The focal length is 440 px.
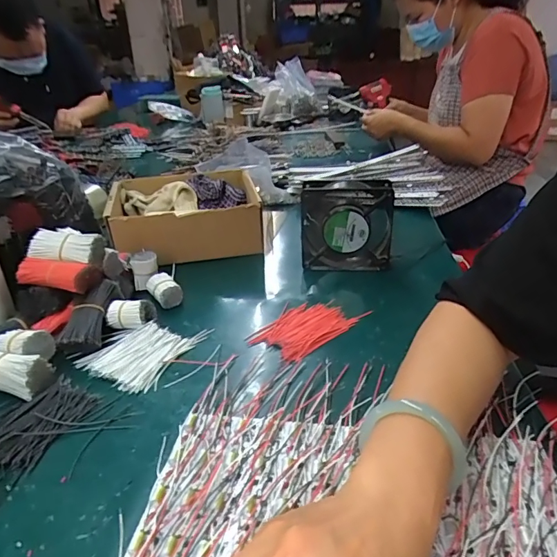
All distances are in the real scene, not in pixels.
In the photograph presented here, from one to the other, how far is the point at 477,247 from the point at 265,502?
1.160 m

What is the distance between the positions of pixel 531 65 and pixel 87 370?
1.164m

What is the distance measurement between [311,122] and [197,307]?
4.247 ft

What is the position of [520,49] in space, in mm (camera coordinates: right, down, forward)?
(575, -545, 1043)

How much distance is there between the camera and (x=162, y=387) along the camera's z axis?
16.69 inches

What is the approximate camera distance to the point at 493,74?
3.465ft

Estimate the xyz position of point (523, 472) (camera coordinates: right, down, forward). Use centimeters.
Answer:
(17.6, 13.9, 31.5)

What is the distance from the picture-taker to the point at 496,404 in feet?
1.197

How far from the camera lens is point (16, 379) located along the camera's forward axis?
0.399m

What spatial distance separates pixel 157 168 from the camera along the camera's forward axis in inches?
44.99

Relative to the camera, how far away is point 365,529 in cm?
21.6

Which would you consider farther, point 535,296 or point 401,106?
point 401,106

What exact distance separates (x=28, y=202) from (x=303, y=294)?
0.376 meters

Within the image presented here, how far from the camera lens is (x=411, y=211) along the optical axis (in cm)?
79.1

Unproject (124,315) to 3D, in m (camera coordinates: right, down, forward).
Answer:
(-0.175, 0.042, 0.498)

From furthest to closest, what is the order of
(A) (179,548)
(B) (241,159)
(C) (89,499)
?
(B) (241,159), (C) (89,499), (A) (179,548)

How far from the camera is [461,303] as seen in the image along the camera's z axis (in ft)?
1.194

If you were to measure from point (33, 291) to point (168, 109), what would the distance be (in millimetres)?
1623

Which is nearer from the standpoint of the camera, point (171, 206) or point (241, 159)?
point (171, 206)

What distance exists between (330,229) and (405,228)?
0.890 ft

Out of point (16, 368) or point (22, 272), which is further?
point (22, 272)

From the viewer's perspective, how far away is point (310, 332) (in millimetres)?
481

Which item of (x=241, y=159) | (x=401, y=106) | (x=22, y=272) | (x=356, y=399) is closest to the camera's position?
(x=356, y=399)
